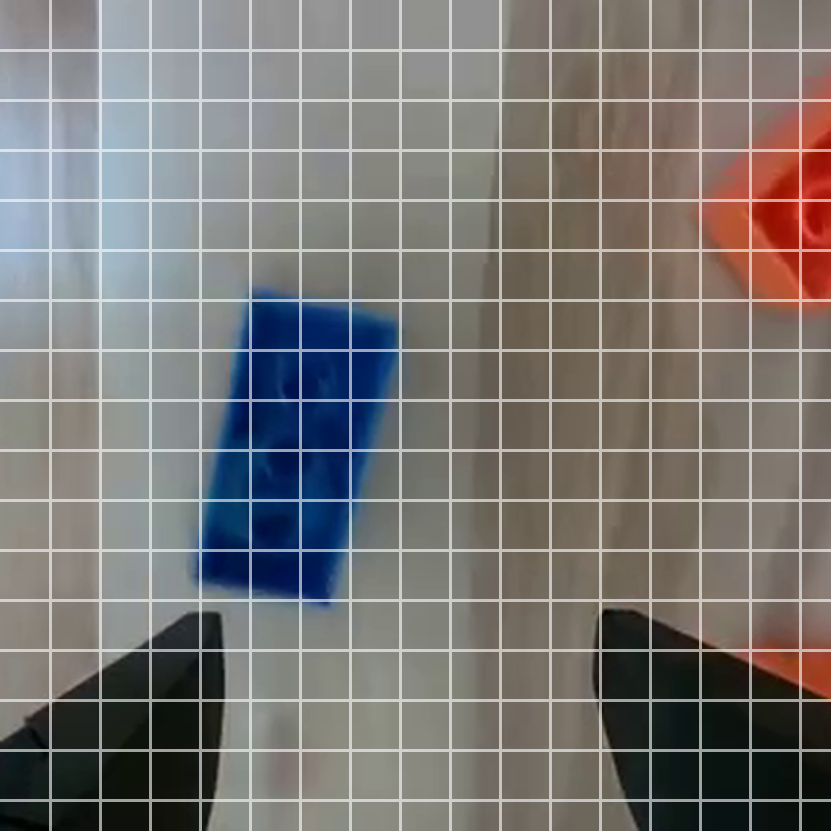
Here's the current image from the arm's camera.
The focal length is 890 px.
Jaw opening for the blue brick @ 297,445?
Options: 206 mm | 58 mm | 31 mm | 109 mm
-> 31 mm
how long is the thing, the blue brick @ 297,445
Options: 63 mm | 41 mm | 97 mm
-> 63 mm
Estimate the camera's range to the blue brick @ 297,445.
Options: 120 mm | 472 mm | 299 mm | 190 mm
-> 190 mm
